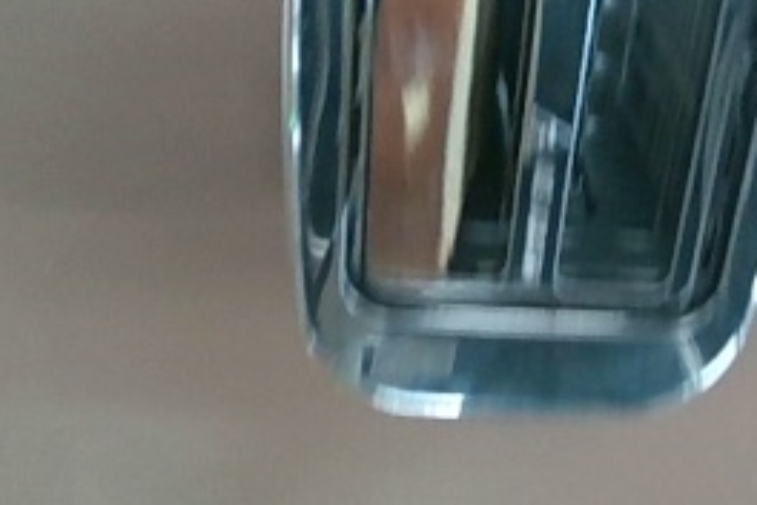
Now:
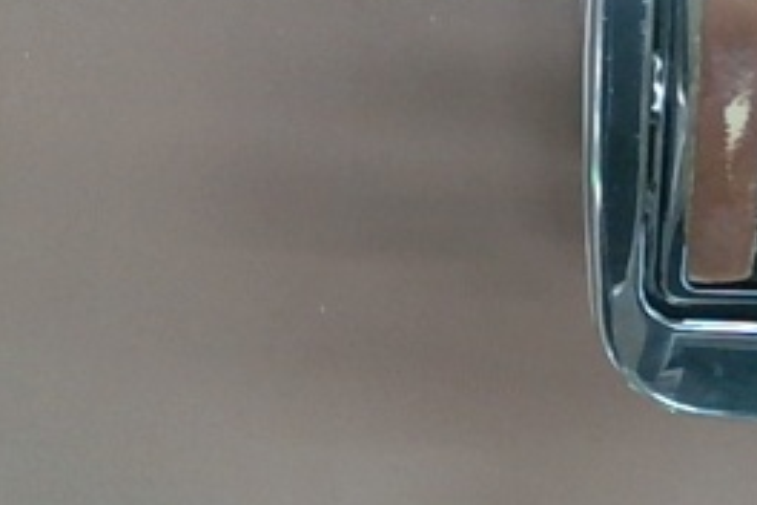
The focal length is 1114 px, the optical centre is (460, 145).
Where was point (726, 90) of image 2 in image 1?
[419, 70]
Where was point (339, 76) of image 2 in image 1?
[65, 13]
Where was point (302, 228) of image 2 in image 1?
[25, 177]
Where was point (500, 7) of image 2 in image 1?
out of view
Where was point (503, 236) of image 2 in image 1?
[247, 193]
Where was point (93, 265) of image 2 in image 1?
out of view
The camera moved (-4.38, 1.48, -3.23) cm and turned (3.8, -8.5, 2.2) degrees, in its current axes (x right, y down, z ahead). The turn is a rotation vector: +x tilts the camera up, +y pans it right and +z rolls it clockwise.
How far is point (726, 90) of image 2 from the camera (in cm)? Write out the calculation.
Same point in image 1: (419, 70)
Lens distortion: small
Without the rotation = (419, 70) rotated by (-3.8, 8.5, -2.2) degrees = (583, 142)
Shift in x = 583 - 726 = -143 px
Pixels from centre = 583 - 460 = 123 px
Depth = (focal length * move right - pixels from centre * move ahead) / shift = (1114 * (-4.38) - 123 * (-3.23)) / (-143) = (-4879.32 - (-397.29)) / (-143) = -4482.03 / (-143) = 31.3 cm
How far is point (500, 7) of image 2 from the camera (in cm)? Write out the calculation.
Same point in image 1: out of view, so can't triangulate
Estimated depth ≈ 53.3 cm
